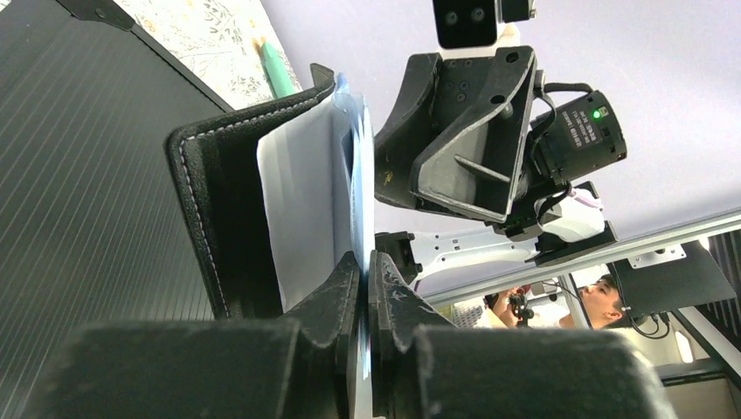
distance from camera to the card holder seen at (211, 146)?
That's 0.110m.
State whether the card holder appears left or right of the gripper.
The card holder? left.
